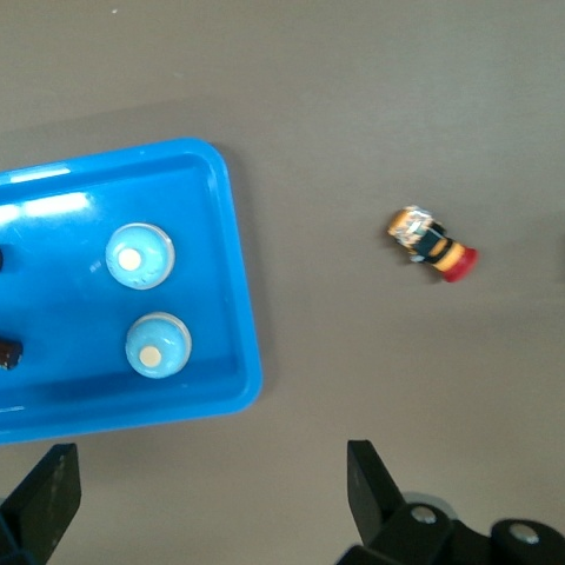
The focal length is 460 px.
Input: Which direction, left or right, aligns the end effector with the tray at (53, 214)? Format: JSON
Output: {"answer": "left"}
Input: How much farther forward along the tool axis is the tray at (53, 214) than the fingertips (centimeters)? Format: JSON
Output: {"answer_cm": 30.0}
